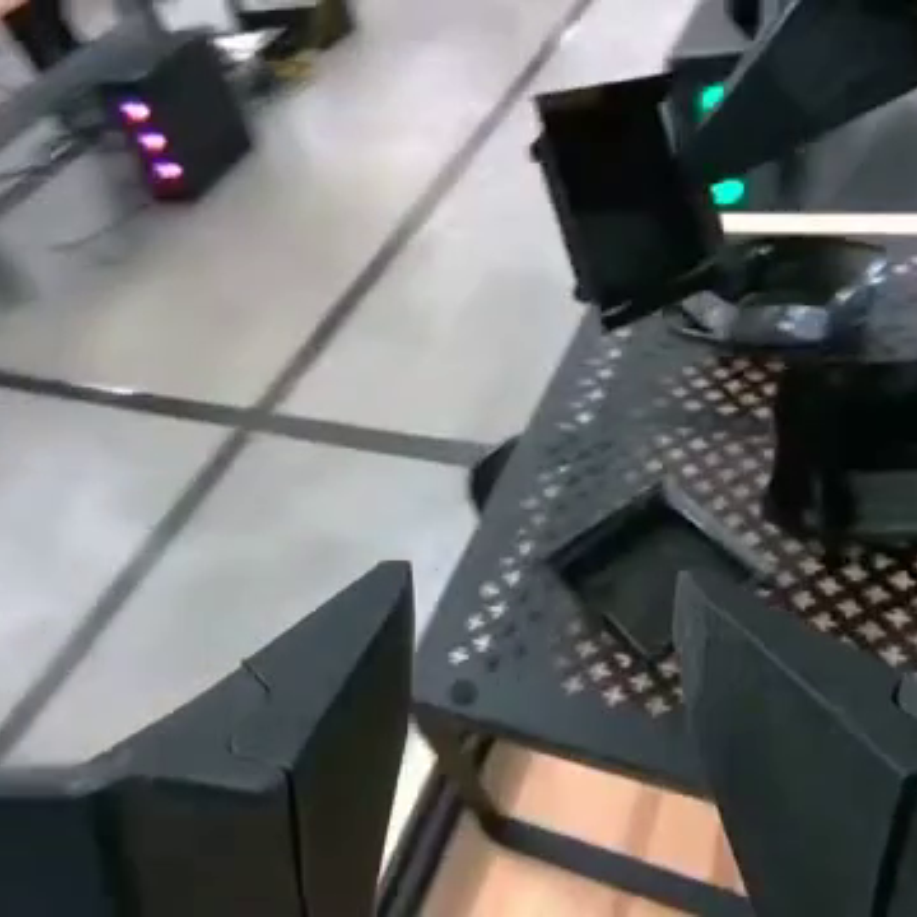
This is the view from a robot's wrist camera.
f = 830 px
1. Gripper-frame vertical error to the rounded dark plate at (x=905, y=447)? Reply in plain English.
The up/down offset of the rounded dark plate at (x=905, y=447) from the tool axis, in the gripper's frame, is 48mm down.
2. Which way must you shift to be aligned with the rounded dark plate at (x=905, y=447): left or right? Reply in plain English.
Right.
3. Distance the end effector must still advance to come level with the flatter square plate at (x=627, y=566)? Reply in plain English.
Approximately 190mm.
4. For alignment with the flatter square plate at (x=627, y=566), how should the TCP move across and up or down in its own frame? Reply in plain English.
It's 45mm right and 90mm down in the gripper's frame.
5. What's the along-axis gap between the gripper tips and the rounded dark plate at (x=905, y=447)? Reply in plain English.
209mm forward.
